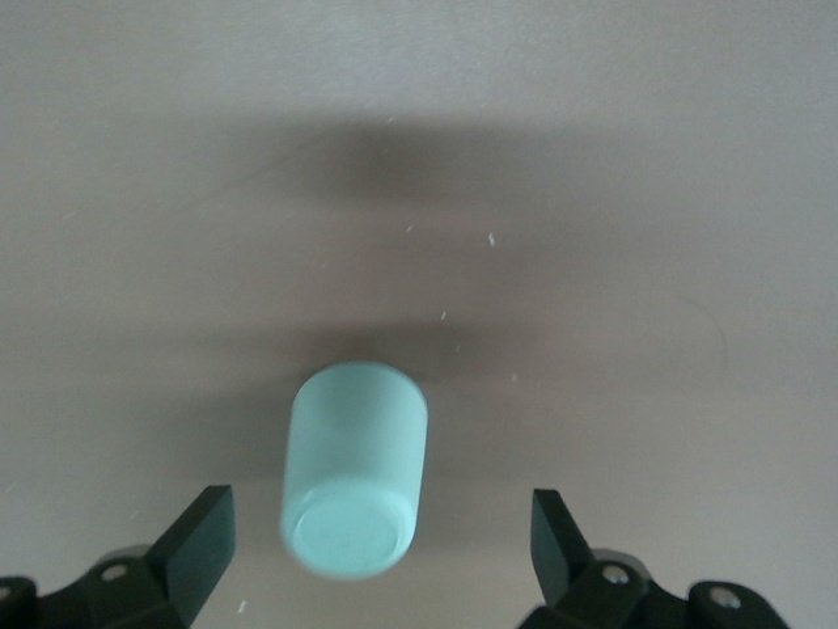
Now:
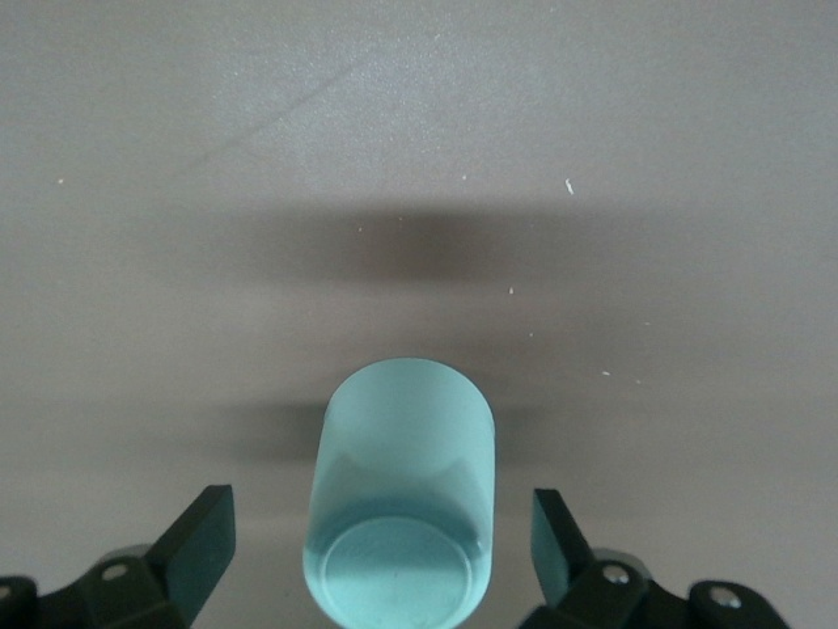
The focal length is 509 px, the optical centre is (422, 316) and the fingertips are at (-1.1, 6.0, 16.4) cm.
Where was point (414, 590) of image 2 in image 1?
[362, 542]
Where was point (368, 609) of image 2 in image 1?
[330, 553]
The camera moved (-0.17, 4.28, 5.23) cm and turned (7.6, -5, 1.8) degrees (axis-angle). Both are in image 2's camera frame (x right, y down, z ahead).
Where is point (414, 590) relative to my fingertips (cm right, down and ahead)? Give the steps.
Match in image 1: (362, 542)
Lens distortion: small
With the camera's turn undone = (362, 542) rotated by (-7.6, 5, -1.8) degrees = (413, 628)
Parallax in y = 628 - 590 = 38 px
Pixels from centre = 628 - 316 = 312 px
Depth = (focal length · move down - pixels from centre · move ahead) / parallax = (509 · 4.28 - 312 · 5.23) / 38 = (2178.52 - 1631.76) / 38 = 546.76 / 38 = 14.4 cm
Right of the camera = (x - centre x) · depth / focal length = (414 - 422) · 14.4 / 509 = -0.2 cm
Down from the camera = (y - centre y) · depth / focal length = (590 - 316) · 14.4 / 509 = 7.8 cm
From the fingertips = (right, down, depth) - fingertips = (-0.2, 7.8, 14.4) - (-1.1, 6.0, 16.4) = (0.9, 1.8, -2.0) cm
Between the fingers? maybe
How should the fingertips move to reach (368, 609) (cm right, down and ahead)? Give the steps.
Match in image 1: (330, 553)
Lens distortion: small
With the camera's turn undone = (330, 553) rotated by (-7.6, 5, -1.8) degrees = (379, 640)
Parallax in y = 640 - 609 = 31 px
Pixels from centre = 640 - 316 = 324 px
Depth = (focal length · move down - pixels from centre · move ahead) / parallax = (509 · 4.28 - 324 · 5.23) / 31 = (2178.52 - 1694.52) / 31 = 484 / 31 = 15.6 cm
Right of the camera = (x - centre x) · depth / focal length = (368 - 422) · 15.6 / 509 = -1.7 cm
Down from the camera = (y - centre y) · depth / focal length = (609 - 316) · 15.6 / 509 = 9.0 cm
From the fingertips = (right, down, depth) - fingertips = (-1.7, 9.0, 15.6) - (-1.1, 6.0, 16.4) = (-0.6, 3.0, -0.8) cm
Between the fingers? no
